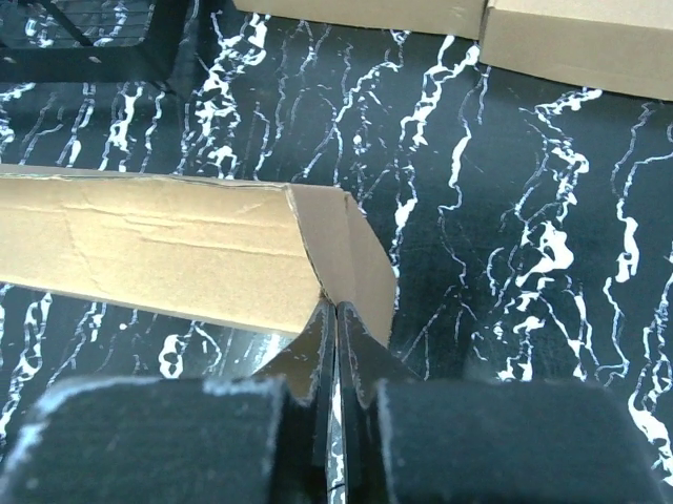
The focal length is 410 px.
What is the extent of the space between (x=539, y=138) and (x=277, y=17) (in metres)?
0.294

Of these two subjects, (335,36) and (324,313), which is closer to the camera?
(324,313)

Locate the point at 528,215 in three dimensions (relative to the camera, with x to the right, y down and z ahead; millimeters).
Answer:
(155, -34, 339)

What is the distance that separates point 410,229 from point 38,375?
15.43 inches

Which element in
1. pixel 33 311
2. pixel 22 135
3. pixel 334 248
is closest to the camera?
pixel 334 248

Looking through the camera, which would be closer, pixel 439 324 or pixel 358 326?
pixel 358 326

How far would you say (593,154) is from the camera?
1.109ft

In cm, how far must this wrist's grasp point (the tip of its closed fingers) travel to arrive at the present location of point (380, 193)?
23.6

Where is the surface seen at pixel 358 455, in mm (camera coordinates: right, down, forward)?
(2, 27, 55)

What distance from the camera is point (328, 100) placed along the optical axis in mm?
399

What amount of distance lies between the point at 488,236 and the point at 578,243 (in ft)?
0.228

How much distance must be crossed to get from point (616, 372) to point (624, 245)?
0.322 ft

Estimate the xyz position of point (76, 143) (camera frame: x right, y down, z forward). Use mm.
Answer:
(-295, -126, 454)

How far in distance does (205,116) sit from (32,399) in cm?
33.2

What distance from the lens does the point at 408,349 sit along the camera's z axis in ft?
1.108

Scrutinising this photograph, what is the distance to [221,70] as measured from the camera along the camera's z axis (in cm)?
43.2

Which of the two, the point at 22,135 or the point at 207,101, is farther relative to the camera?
the point at 22,135

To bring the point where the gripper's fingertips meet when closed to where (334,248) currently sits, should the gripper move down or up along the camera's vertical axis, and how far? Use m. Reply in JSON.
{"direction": "up", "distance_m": 0.022}

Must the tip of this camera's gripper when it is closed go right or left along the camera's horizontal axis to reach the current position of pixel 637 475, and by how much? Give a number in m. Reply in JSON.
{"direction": "right", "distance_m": 0.023}

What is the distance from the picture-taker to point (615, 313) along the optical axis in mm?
312

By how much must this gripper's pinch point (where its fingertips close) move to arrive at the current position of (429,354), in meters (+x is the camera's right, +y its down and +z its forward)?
(0.074, 0.060, 0.185)

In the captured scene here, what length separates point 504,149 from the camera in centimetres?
35.4

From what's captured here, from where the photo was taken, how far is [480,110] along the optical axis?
1.200 feet

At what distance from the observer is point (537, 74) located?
0.357 metres

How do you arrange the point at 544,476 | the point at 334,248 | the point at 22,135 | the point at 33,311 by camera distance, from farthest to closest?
the point at 22,135 > the point at 33,311 > the point at 334,248 > the point at 544,476

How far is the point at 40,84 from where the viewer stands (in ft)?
1.582

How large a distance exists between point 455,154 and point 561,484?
36.0 cm
